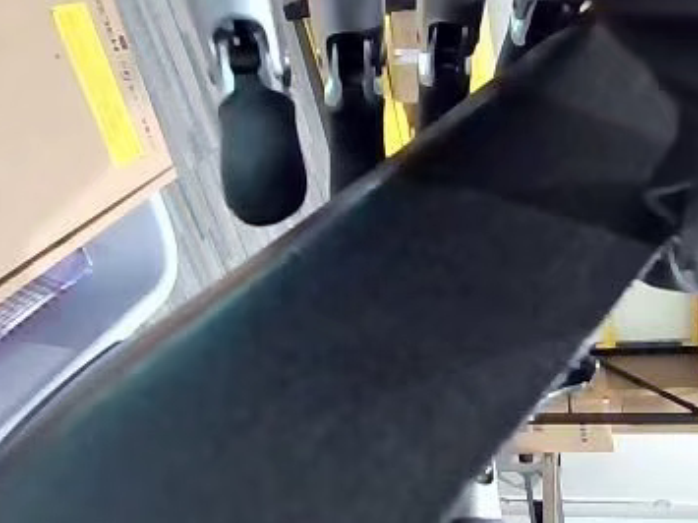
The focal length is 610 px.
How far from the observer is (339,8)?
0.474 ft

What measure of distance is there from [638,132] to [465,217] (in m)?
0.03

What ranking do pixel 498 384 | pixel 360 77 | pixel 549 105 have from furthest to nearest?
pixel 360 77 → pixel 549 105 → pixel 498 384

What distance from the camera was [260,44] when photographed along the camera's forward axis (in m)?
0.12

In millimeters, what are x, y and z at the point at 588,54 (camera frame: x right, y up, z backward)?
(47, 41, -114)

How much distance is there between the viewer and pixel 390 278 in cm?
9.0

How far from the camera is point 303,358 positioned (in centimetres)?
8.1

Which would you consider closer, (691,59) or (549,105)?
(691,59)

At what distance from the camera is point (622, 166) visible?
96 millimetres

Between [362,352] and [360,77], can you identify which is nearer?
[362,352]

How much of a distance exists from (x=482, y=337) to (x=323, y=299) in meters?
0.02

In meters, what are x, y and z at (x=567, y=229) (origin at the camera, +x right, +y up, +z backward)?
(0.035, 0.005, -0.096)

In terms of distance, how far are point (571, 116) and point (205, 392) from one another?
73mm

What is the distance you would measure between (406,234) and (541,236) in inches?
0.86

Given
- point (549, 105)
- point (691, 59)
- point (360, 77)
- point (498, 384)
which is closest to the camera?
point (691, 59)

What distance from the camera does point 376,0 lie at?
0.15m

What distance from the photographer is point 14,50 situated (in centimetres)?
42.5

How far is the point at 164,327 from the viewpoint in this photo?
82 millimetres

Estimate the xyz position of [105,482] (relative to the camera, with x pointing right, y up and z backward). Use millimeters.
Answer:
(-24, -22, -65)

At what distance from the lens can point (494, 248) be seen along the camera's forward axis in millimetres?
93

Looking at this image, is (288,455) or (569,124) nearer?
(288,455)

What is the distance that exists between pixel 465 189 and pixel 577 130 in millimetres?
23
